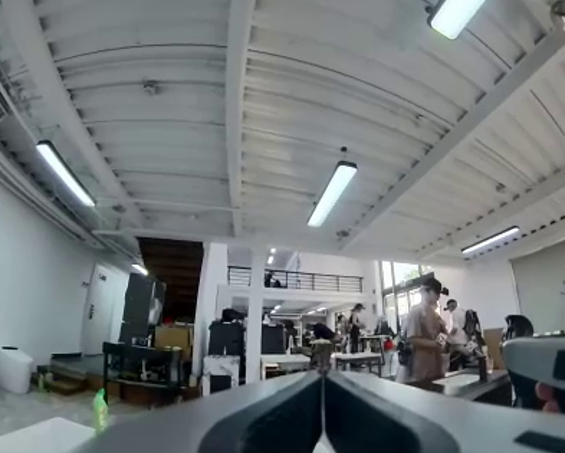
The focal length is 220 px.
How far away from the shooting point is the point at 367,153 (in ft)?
7.004

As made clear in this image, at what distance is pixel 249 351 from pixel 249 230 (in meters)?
1.991

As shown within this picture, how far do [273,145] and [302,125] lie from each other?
0.378m

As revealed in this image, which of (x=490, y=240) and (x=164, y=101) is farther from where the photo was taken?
(x=490, y=240)

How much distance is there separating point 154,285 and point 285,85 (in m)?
3.569

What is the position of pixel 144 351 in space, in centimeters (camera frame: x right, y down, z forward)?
(-192.1, 156.6, 244.7)

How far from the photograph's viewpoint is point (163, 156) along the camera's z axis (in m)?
2.381

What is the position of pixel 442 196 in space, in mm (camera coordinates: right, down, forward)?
(2151, -497, 2519)

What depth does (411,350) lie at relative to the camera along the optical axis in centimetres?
146.4

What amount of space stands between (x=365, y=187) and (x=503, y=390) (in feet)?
8.297

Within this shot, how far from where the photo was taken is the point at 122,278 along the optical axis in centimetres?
509.8

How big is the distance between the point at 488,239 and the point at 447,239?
2.596 feet

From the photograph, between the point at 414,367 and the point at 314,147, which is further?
the point at 314,147

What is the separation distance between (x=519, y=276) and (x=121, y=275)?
9557mm

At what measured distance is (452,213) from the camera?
2837mm

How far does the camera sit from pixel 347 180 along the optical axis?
2073 millimetres

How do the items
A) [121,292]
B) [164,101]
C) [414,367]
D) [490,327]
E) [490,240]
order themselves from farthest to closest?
[121,292], [490,327], [490,240], [164,101], [414,367]

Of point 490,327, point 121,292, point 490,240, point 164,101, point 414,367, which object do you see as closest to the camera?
point 414,367

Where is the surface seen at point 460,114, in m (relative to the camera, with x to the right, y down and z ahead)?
(1.519, -1.093, 1.495)

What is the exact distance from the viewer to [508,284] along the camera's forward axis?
306.0 centimetres

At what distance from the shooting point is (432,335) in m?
1.449

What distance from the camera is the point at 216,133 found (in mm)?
2113

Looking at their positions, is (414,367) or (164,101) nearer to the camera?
(414,367)
